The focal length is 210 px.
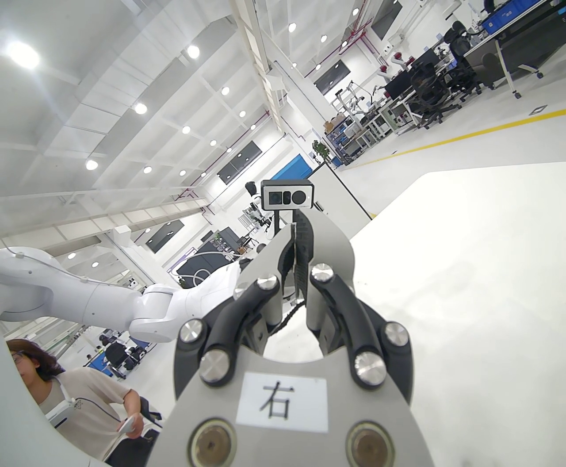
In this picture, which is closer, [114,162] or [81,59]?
[81,59]

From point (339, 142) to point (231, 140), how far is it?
3057 millimetres

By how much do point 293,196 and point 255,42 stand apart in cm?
437.9

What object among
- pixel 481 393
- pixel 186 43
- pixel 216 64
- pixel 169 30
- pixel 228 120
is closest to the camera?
pixel 481 393

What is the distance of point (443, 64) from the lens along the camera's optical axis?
12.354 ft

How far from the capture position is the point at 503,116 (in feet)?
6.79

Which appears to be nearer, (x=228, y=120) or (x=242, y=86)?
(x=242, y=86)

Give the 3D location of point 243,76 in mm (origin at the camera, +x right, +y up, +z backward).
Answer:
(-957, 3329, -4547)

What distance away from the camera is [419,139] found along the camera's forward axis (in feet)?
12.25

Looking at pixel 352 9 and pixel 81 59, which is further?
pixel 352 9

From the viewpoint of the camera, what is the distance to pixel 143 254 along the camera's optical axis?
4588 millimetres

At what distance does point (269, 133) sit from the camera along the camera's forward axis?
601.1 centimetres

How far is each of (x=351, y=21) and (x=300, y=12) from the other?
264.2cm

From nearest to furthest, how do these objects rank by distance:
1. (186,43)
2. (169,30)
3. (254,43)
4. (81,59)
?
(81,59) < (169,30) < (186,43) < (254,43)

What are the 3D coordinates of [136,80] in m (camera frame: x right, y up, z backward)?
(-2.160, 2.092, -2.811)

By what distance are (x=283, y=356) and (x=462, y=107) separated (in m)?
4.67

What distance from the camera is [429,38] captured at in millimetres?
4561

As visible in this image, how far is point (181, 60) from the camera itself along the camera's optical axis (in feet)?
10.02

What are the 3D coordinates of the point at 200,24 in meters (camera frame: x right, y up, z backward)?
(-1.221, 2.826, -2.727)

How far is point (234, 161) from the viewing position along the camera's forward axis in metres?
6.07

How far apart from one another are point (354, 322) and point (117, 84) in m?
4.03

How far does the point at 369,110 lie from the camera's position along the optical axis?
216.41 inches

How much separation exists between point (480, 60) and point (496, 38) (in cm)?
74.0
